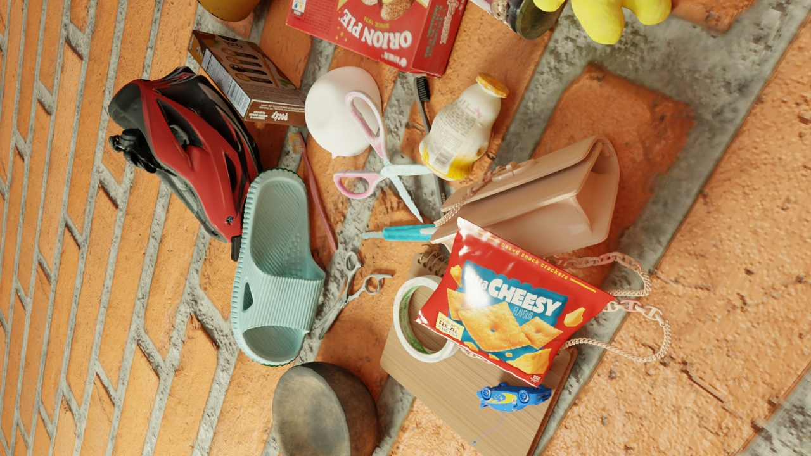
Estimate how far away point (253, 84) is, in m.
0.801
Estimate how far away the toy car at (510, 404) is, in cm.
56.2
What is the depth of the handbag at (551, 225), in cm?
54.6
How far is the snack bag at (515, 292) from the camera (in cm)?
49.3
